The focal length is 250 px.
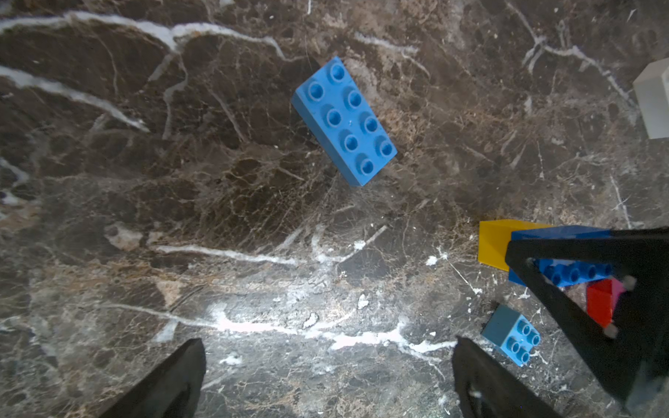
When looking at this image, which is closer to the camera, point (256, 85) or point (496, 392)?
point (496, 392)

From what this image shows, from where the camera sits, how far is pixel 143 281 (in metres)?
0.135

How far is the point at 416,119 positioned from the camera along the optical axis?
181 millimetres

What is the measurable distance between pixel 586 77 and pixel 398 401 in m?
0.314

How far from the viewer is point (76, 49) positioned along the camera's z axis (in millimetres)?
118

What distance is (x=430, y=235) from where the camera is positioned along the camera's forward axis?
0.194m

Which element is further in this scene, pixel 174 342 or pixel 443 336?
pixel 443 336

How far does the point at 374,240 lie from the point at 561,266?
4.50 inches

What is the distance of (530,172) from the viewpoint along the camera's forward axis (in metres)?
0.222

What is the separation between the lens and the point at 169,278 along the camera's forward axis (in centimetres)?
13.9

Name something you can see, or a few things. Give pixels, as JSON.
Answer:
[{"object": "white brick", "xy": [661, 102]}]

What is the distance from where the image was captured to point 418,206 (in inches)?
7.42

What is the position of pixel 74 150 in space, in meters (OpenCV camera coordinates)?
(-0.130, -0.027, 0.120)

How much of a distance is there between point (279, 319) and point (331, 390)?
0.221ft

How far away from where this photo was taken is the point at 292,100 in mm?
146

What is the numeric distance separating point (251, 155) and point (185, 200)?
0.043 m

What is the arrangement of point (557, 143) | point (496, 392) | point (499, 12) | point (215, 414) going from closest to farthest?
point (496, 392) → point (215, 414) → point (499, 12) → point (557, 143)

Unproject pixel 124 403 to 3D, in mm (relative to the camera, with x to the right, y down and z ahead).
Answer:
(-54, 47, 62)
